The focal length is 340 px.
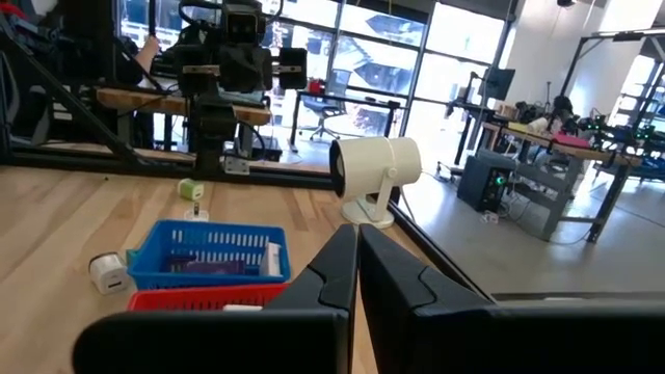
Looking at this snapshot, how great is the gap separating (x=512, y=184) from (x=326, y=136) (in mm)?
2122

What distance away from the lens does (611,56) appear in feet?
11.06

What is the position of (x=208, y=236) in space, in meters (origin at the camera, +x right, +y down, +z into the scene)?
(-0.151, 0.064, 0.419)

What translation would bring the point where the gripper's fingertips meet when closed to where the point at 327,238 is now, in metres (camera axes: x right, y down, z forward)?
(-0.015, 0.070, 0.448)

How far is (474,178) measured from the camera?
10.934 ft

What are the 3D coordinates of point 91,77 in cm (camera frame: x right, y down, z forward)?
(-113.1, -50.7, 159.2)

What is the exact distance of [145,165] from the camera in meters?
0.66

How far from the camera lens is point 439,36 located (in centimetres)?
426.4

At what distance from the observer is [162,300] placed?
0.30 metres

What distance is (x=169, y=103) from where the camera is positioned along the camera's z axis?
1.53 m

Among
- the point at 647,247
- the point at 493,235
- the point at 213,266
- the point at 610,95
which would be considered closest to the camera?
the point at 213,266

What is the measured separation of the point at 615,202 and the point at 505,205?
0.86 metres

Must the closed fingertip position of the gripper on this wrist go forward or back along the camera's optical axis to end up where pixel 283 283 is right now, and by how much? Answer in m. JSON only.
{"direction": "forward", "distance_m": 0.233}

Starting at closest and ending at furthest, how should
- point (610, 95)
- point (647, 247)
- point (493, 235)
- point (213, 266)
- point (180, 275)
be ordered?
point (180, 275), point (213, 266), point (493, 235), point (647, 247), point (610, 95)

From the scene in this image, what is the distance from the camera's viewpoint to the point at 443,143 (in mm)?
4413

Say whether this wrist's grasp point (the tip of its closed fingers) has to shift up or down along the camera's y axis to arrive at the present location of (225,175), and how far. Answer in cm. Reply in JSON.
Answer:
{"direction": "up", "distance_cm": 3.8}

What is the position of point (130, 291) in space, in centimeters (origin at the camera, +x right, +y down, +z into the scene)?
(-21.6, 11.6, 36.3)

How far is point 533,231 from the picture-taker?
3.02 meters

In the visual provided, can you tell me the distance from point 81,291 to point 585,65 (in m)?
4.34

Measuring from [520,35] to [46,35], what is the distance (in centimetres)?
478.7

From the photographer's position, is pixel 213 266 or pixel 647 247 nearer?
pixel 213 266

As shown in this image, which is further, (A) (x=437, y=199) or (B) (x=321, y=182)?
(A) (x=437, y=199)

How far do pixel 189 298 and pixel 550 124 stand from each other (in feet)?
12.16

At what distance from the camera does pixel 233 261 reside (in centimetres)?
38.9

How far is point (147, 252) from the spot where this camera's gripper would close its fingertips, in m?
0.32

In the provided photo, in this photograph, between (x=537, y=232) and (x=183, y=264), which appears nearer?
(x=183, y=264)

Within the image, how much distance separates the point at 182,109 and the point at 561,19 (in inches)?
189.79
